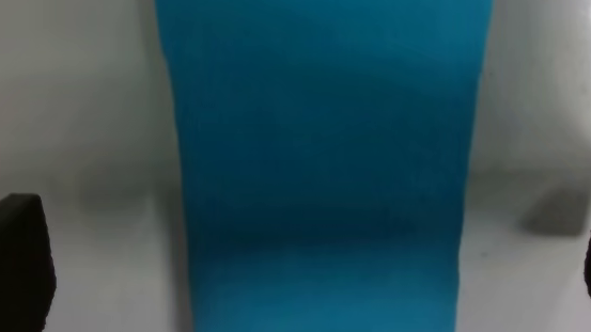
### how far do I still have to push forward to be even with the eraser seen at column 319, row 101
Roughly 0.3 inches ahead of the tips.

